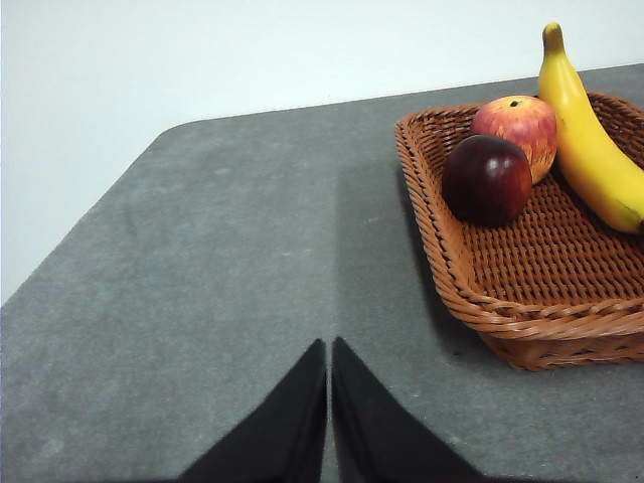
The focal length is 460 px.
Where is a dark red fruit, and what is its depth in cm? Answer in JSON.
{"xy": [488, 180], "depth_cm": 32.0}
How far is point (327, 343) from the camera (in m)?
0.289
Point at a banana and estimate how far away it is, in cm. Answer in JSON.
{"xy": [584, 141], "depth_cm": 35.5}
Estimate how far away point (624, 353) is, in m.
0.238
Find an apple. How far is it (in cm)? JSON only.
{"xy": [518, 125], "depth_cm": 35.3}
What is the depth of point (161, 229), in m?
0.442
